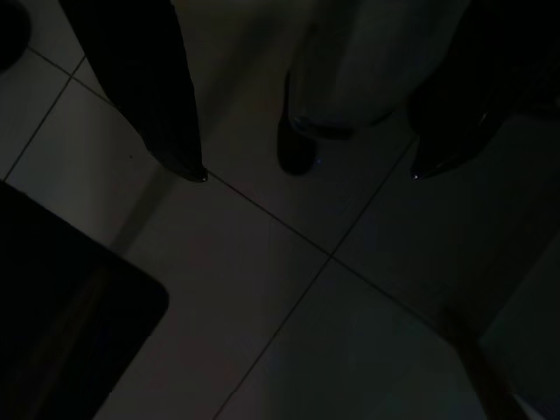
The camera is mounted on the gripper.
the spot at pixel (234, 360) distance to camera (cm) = 67
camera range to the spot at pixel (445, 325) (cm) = 63
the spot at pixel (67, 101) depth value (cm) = 62
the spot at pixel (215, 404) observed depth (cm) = 68
